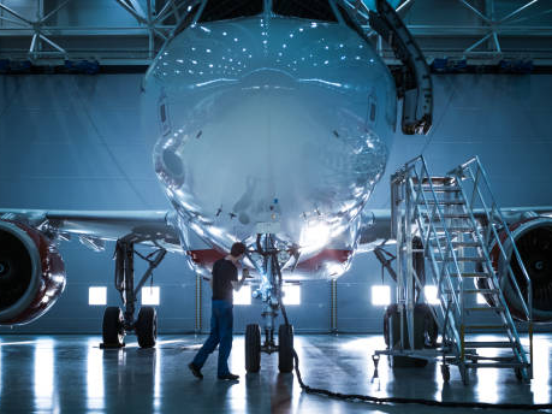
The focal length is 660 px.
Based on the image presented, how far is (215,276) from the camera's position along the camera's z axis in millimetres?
6177

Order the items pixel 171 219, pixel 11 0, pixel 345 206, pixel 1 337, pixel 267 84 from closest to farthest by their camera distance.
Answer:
pixel 267 84, pixel 345 206, pixel 171 219, pixel 1 337, pixel 11 0

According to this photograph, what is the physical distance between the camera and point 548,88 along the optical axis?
58.1 ft

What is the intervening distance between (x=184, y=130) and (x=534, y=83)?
48.7 ft

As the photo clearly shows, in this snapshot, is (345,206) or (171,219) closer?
(345,206)

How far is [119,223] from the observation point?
9.78 meters

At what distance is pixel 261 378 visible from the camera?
6.14 meters

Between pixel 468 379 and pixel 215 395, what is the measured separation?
226 cm

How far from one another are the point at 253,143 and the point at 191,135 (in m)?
0.56

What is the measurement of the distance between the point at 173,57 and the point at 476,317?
1301cm

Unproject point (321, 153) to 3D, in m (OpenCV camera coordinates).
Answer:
(0.36, -0.42, 5.15)

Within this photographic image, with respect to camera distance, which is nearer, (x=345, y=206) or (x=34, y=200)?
(x=345, y=206)

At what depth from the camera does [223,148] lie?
16.7 ft

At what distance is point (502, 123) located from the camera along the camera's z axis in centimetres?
1756

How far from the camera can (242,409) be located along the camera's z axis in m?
4.32

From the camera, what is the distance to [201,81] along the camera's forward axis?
5.19 meters

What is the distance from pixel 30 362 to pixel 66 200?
926 cm

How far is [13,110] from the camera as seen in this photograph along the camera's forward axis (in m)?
17.3

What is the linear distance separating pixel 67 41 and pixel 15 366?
41.6ft

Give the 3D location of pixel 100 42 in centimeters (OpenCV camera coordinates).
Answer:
(-486, -455, 1815)

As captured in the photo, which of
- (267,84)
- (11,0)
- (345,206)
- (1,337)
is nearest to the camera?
(267,84)

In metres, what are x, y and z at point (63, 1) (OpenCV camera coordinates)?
(-5.89, -5.67, 18.13)
